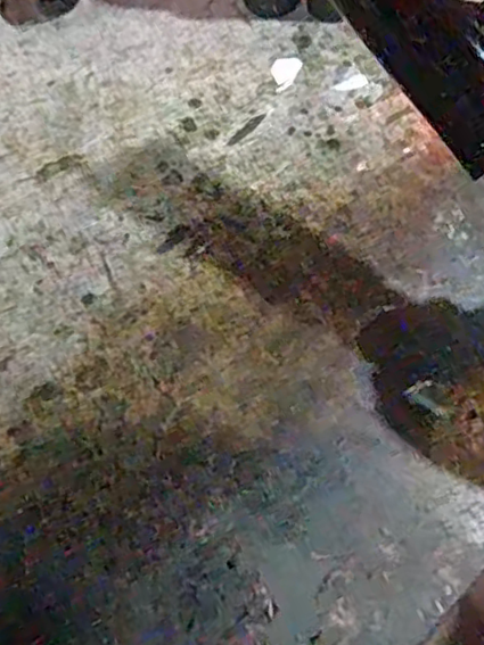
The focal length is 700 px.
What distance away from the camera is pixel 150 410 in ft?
1.468

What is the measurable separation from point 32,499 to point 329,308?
22.4 centimetres

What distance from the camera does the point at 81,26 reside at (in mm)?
619

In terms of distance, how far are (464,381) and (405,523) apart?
10.1 centimetres

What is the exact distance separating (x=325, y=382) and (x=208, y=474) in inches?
3.72

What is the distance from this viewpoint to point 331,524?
0.414 meters

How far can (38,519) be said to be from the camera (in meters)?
0.413

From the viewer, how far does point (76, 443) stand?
1.430 feet

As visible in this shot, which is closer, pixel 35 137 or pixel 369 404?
pixel 369 404

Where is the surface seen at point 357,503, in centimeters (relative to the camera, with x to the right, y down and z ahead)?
(6.7, 10.6, 42.1)

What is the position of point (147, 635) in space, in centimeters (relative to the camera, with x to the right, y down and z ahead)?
(-5.0, 16.4, 38.4)

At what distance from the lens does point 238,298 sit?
0.487 meters

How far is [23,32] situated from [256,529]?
1.574 ft

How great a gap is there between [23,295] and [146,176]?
5.23 inches

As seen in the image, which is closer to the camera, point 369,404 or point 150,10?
point 369,404

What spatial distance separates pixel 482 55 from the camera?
613 millimetres

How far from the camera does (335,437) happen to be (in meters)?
0.441

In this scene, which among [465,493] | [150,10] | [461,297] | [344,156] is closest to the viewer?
[465,493]

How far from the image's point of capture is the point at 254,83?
59.0 centimetres

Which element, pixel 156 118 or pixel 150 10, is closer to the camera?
pixel 156 118

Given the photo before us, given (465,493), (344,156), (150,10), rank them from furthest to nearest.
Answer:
(150,10), (344,156), (465,493)

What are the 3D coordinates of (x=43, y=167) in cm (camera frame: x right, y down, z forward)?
(-15.6, -12.2, 54.4)

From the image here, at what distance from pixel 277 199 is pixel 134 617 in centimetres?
30.1
